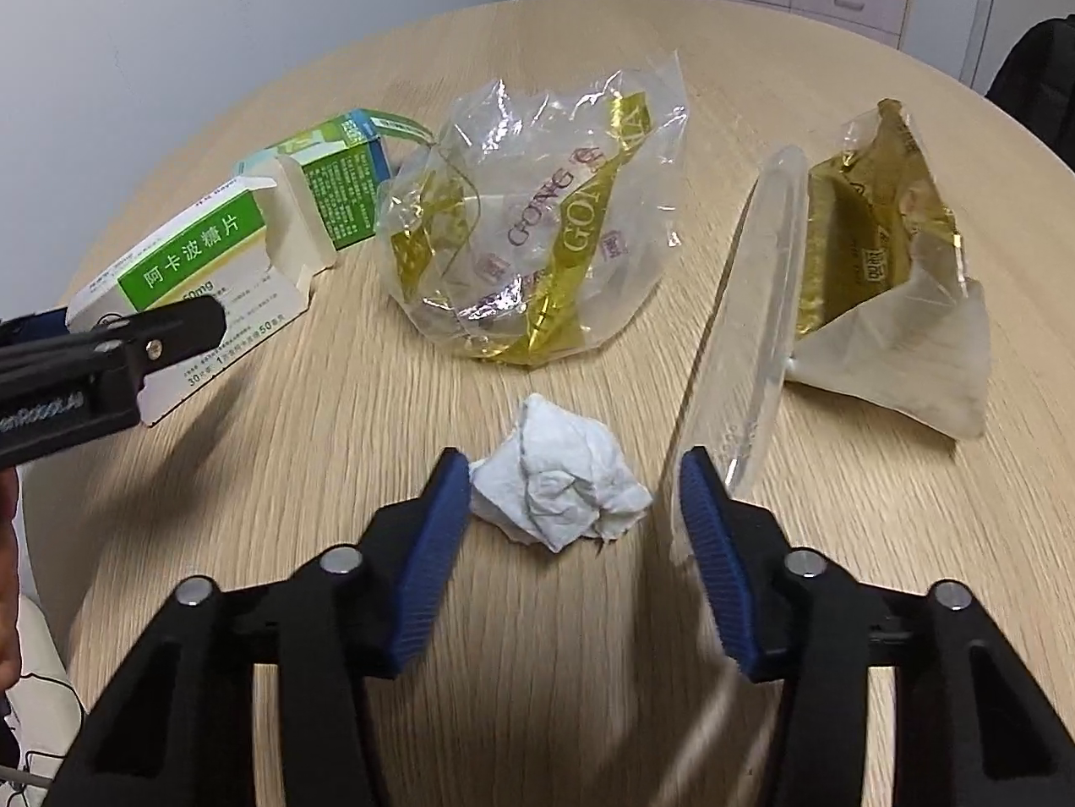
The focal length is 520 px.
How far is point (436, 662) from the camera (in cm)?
11.0
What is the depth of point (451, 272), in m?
0.159
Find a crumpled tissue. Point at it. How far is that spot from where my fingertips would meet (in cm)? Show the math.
Where the fingertips would meet: pixel (582, 476), depth ~ 12.9 cm
Crumpled tissue: pixel (559, 490), depth ~ 11.9 cm
Ahead = object depth - fingertip depth = 11.9 - 12.9 = -1.0 cm
Right of the fingertips ~ -0.6 cm
Down from the fingertips ~ 0.0 cm
Total distance = sqrt(ahead**2 + right**2 + down**2) = sqrt((-1.0)**2 + (-0.6)**2 + 0.0**2) = 1.2 cm
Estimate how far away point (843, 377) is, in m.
0.140
